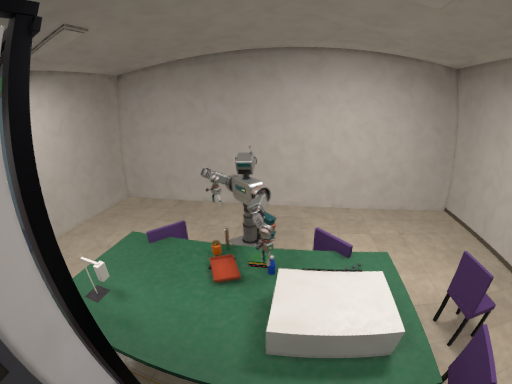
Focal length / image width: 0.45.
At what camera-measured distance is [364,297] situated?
3.626 feet

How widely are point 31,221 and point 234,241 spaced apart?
90.94 inches

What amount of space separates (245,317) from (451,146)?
5.565m

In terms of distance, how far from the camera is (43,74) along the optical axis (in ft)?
8.970

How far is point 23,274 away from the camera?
0.385 meters

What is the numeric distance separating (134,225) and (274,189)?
3103 mm

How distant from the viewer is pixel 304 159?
474.0 cm

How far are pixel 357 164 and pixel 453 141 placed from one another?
2.559 m

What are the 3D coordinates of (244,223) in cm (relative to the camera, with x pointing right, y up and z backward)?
(-12.9, -35.3, -256.4)

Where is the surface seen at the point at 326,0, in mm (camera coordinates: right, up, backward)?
(840, 2282, -1991)

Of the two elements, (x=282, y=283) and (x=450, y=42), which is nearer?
(x=282, y=283)

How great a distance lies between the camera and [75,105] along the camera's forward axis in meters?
3.771

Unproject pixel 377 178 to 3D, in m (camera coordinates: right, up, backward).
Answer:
(2.641, 0.293, -4.536)

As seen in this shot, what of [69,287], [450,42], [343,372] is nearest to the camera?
[69,287]

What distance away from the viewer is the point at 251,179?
2389mm

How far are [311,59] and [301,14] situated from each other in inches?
65.58

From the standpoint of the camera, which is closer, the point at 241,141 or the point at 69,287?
the point at 69,287

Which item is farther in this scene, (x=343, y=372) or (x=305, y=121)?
(x=305, y=121)

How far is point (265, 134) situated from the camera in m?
4.733

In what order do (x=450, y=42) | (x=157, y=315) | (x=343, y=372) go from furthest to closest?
(x=450, y=42) → (x=157, y=315) → (x=343, y=372)

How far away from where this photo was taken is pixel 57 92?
3.206m

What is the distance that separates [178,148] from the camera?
5.214 m

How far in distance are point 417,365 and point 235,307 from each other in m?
1.183
